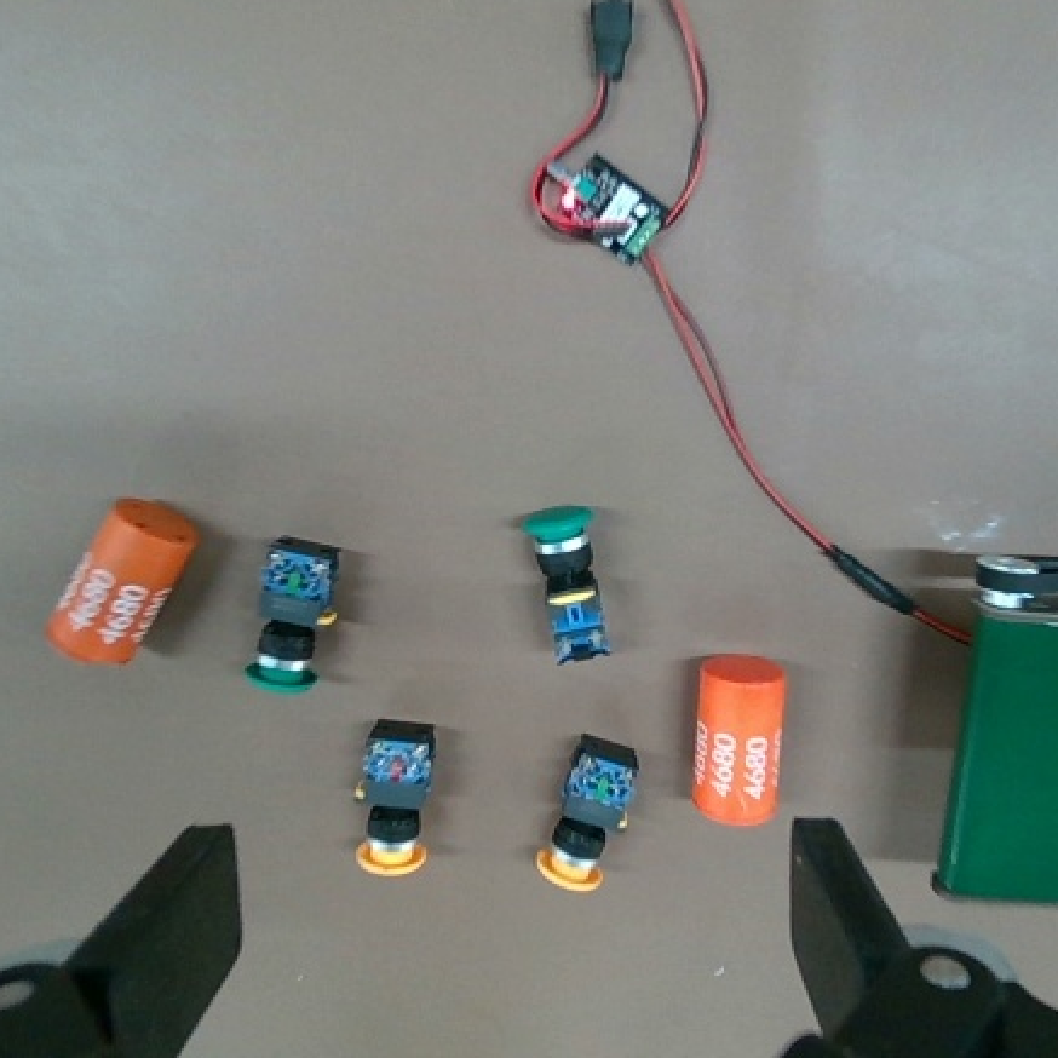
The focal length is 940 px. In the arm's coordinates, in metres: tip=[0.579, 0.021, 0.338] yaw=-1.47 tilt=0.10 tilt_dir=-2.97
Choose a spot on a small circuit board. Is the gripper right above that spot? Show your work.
Small circuit board: at (611, 209)
Going straight down, the gripper lands at: (555, 477)
Error right in the picture ≈ 0.032 m
Error up in the picture ≈ 0.140 m
Picture right, in the arm's axes = (cos(yaw), sin(yaw)) = (cos(-1.47), sin(-1.47)) = (0.101, -0.995)
Picture up, in the arm's axes = (-sin(yaw), cos(yaw)) = (0.995, 0.101)
Move = error right × picture right + error up × picture up = 0.032 × (0.101, -0.995) + 0.140 × (0.995, 0.101) = (0.143, -0.018) m
Target = tip + move = (0.579, 0.021) + (0.143, -0.018) = (0.722, 0.003) m
Length of the move = √(0.143² + (-0.018)²) = 0.144 m
Lined up (within 0.02 m)? 0.144 ≥ 0.02, so no
